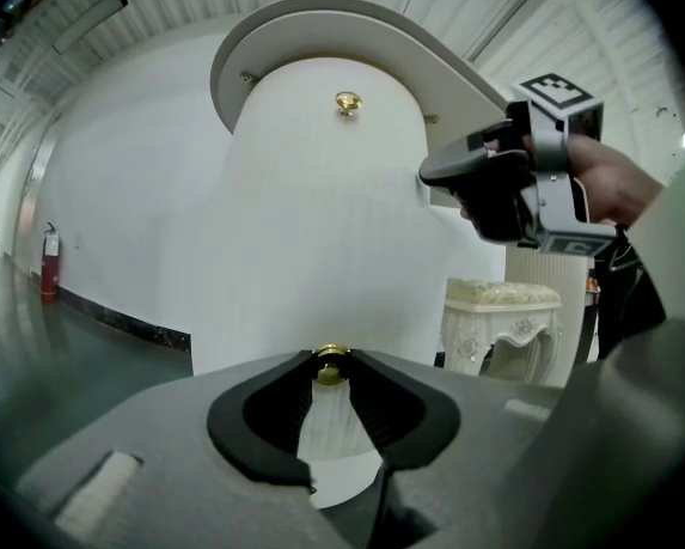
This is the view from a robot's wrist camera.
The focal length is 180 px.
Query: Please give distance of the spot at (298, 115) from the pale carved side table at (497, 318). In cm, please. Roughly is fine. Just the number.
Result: 37
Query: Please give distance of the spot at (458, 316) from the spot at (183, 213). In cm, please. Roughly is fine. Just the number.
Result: 91
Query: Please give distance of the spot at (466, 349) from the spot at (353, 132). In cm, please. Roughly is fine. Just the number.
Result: 30
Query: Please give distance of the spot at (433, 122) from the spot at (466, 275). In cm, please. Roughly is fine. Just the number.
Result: 69
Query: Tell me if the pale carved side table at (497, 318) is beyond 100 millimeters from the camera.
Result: yes
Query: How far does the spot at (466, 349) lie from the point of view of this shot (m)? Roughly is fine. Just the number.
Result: 0.21
